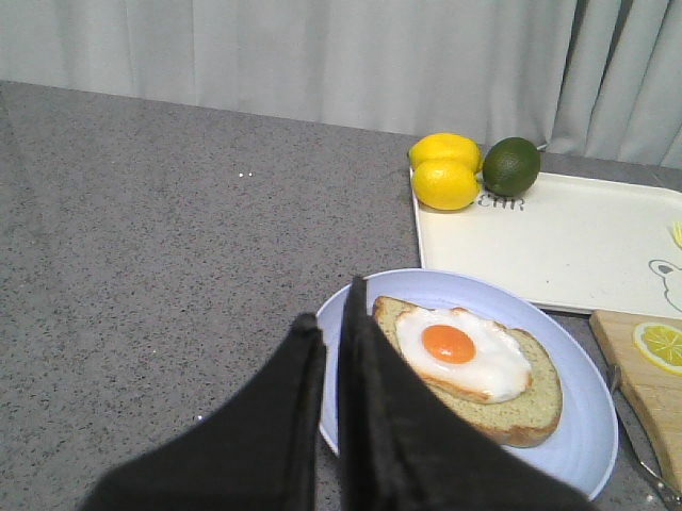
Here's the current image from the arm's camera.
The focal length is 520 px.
Input: Measure the width of the yellow lemon at (443,183) from the image.
A: 15.4 centimeters
B: 7.4 centimeters
C: 1.7 centimeters
D: 3.6 centimeters
Output: B: 7.4 centimeters
Input: Roughly how far is the thick bread at (522,421) from the white tray at (577,245) in the actual scene?
A: 28.7 centimeters
B: 61.3 centimeters
C: 13.4 centimeters
D: 130.9 centimeters
Output: A: 28.7 centimeters
Input: Measure the straight-line distance from the plate at (579,455) to the yellow lemon at (443,183).
A: 62.8 centimeters
B: 30.6 centimeters
Output: B: 30.6 centimeters
Input: The white tray at (577,245) or the plate at (579,455), which one's closer?
A: the plate
B: the white tray
Output: A: the plate
